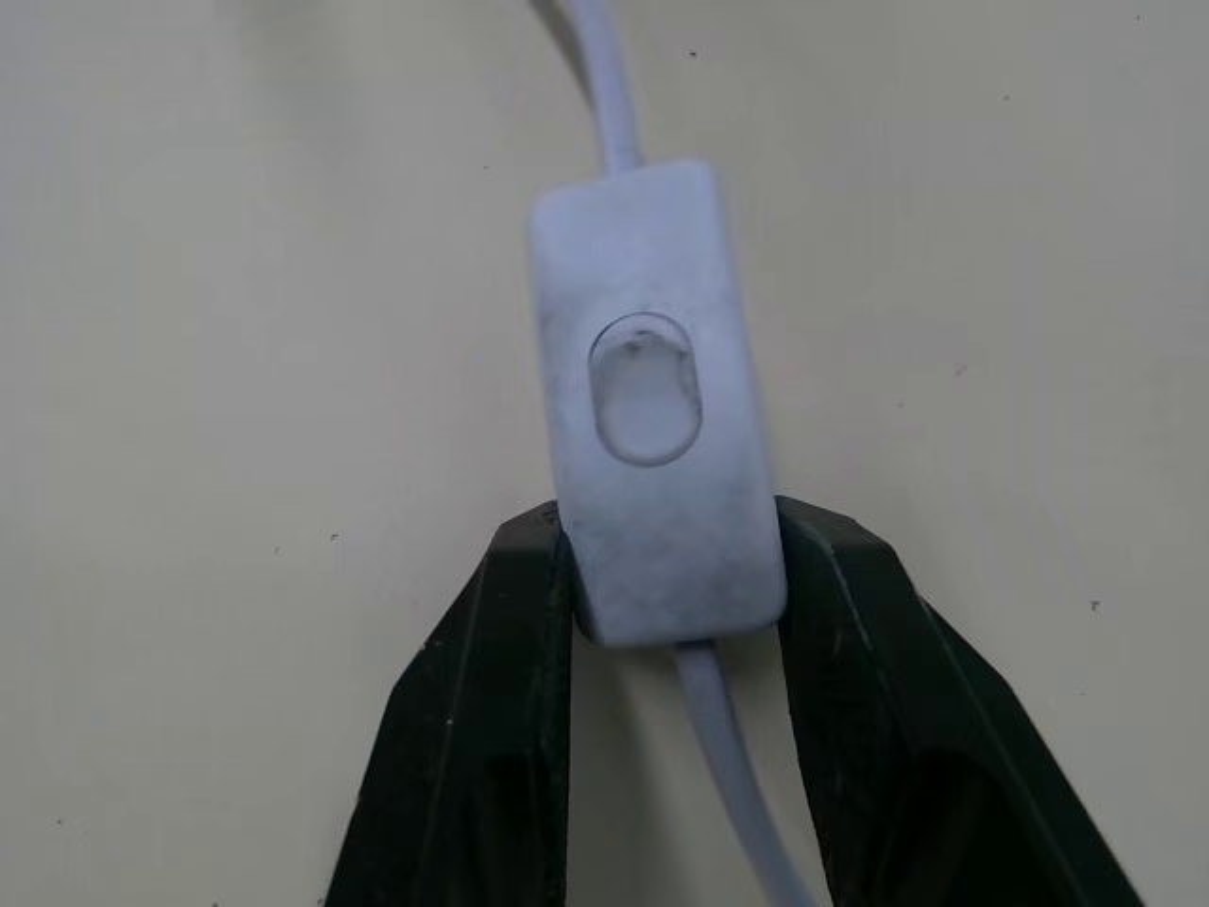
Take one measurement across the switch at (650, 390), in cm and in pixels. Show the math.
Real size ~ 1.1 cm
Endpoints: (594, 398), (695, 384)
Apparent size = sqrt((695 - 594)**2 + (398 - 384)**2) = 102 px
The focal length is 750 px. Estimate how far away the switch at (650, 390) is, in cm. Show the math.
Distance from the camera = focal length * real size / apparent size = 750 * 1.1 / 102 = 8.1 cm
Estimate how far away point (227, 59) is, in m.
0.12
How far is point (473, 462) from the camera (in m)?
0.11
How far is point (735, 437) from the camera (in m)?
0.08
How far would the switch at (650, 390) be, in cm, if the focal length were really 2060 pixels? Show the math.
Distance from the camera = focal length * real size / apparent size = 2060 * 1.1 / 102 = 22.2 cm
